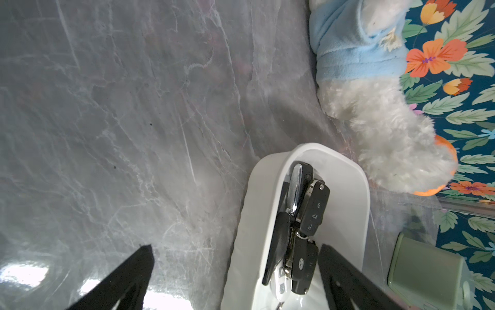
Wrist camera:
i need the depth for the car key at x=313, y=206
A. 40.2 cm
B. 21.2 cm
B. 21.2 cm
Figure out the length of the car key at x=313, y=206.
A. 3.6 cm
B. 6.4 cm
B. 6.4 cm
